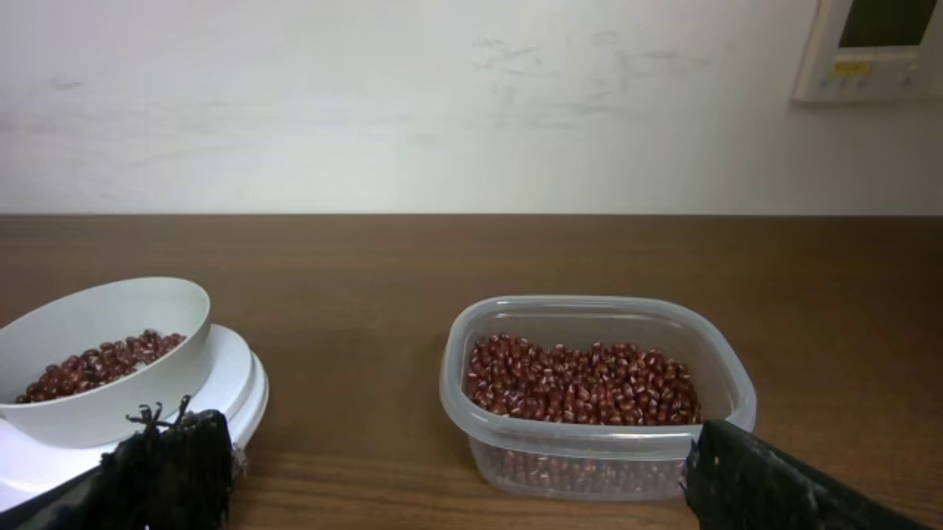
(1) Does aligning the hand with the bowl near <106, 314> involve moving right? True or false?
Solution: false
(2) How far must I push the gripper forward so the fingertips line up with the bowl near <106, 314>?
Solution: 20.7 cm
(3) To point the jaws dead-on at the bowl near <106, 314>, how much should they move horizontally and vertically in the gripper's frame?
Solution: left: 24.8 cm / down: 9.4 cm
